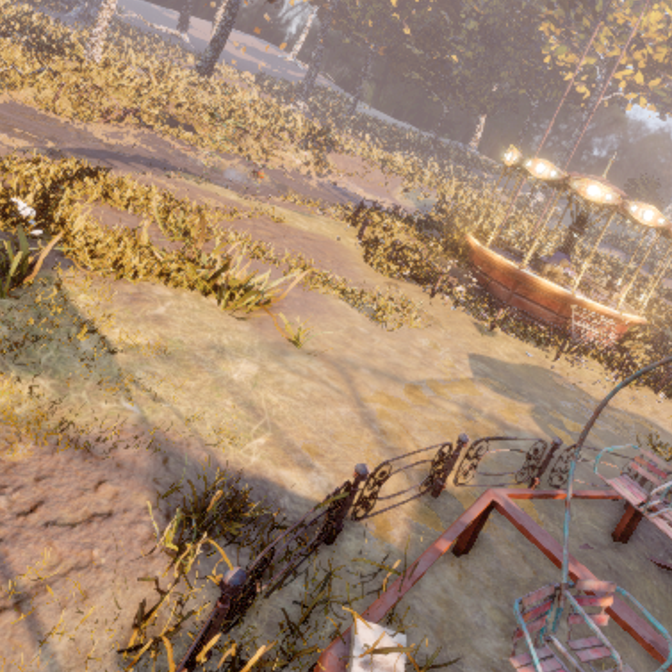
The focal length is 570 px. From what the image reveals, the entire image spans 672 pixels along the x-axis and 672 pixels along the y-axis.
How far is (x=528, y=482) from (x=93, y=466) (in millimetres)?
6290

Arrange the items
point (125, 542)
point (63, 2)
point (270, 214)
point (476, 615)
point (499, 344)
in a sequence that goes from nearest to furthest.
1. point (125, 542)
2. point (476, 615)
3. point (499, 344)
4. point (270, 214)
5. point (63, 2)

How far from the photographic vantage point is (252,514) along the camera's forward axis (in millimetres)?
5810

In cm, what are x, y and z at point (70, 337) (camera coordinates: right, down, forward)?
(-319, -3, 747)

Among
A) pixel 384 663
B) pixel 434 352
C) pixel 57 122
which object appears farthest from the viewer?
pixel 57 122

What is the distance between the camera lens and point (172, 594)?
4.87 meters

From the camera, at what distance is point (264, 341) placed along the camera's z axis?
9.73 m

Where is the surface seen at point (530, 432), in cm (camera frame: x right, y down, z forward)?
(373, 180, 1070)

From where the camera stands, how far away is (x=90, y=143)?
64.6 ft

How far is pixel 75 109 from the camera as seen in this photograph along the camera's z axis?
2237 cm

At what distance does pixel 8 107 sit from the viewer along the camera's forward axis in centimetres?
1975

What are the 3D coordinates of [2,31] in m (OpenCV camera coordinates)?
(-16.86, -15.73, 30.03)

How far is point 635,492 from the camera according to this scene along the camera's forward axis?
624cm

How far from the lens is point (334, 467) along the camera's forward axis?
749 centimetres

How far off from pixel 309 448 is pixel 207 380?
163 cm

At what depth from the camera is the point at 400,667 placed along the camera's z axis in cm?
397

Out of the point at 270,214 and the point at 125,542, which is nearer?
the point at 125,542

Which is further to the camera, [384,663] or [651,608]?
[651,608]

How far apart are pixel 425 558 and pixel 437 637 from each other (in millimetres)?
952

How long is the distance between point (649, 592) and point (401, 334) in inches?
264

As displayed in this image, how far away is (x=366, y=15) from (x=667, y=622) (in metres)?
68.2

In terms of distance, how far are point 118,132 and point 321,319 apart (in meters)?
16.1

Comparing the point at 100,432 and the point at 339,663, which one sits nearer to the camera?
the point at 339,663
